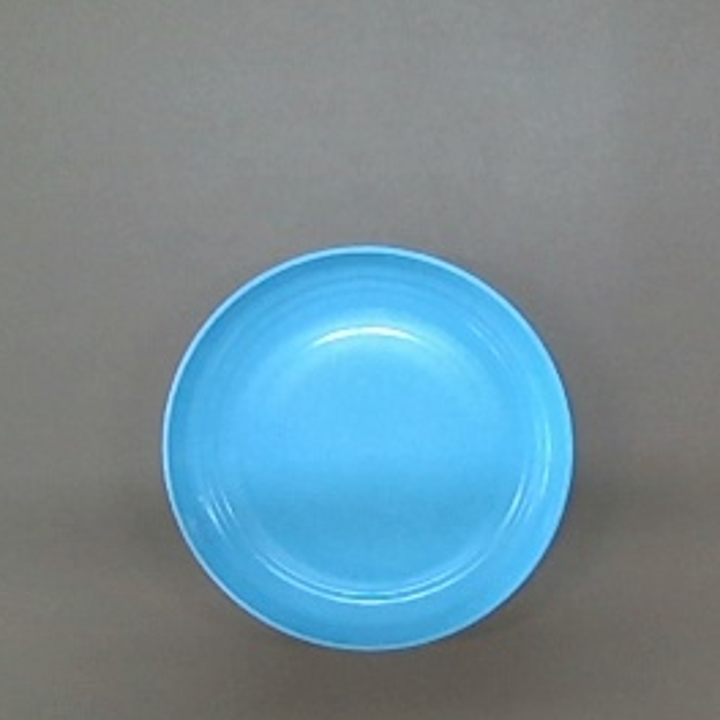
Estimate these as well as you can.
Prompt: how far away is the blue plate from the camera in this shot
Response: 52.8cm

Prompt: The blue plate less wide than 34cm?
Response: yes

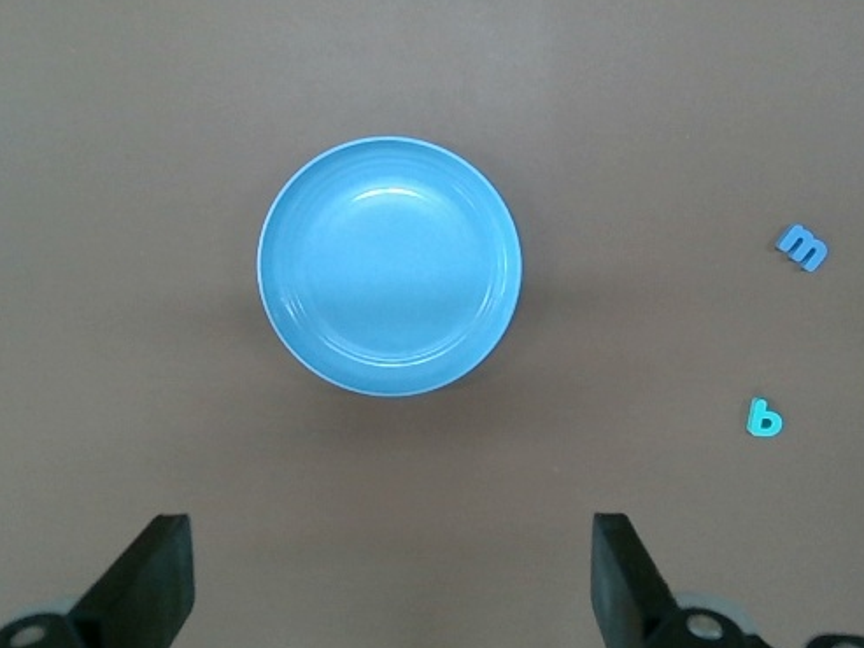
Prompt: how far away is the blue plate from the camera in this shot
Response: 52.6cm

